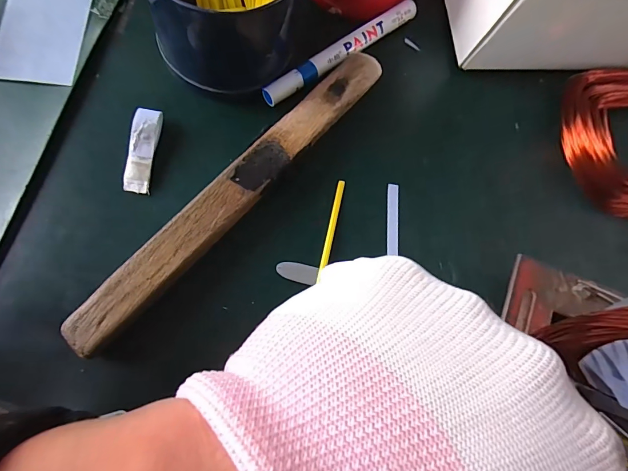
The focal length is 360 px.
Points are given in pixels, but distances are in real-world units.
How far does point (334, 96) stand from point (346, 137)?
0.101 ft

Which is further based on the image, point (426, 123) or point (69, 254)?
point (426, 123)

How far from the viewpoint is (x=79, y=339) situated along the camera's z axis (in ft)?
0.636

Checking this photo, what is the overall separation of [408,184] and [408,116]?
0.058 metres

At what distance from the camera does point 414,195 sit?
0.274 m

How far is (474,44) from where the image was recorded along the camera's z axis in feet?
0.915

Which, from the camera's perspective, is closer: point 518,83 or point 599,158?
point 599,158

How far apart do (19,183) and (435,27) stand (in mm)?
340

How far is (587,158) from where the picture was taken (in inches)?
11.25

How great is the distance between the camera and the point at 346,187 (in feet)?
0.872

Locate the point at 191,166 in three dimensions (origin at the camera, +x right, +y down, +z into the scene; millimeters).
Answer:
(-91, -50, 255)

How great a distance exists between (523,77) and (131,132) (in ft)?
1.026

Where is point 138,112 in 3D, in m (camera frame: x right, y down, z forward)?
(-0.123, -0.086, 0.239)

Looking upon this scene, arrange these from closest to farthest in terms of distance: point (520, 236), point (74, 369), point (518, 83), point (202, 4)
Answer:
point (74, 369)
point (202, 4)
point (520, 236)
point (518, 83)

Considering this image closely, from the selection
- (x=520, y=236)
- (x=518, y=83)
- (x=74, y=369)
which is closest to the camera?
(x=74, y=369)

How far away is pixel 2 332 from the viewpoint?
20.8cm

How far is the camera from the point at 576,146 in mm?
289

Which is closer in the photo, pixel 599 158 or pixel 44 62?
pixel 44 62

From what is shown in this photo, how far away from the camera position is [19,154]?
0.229 metres

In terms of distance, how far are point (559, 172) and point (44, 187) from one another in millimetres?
381

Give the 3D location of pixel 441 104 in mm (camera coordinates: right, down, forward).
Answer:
(100, -105, 298)

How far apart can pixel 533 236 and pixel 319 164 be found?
168 mm

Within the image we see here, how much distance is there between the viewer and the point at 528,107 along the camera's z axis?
306 mm
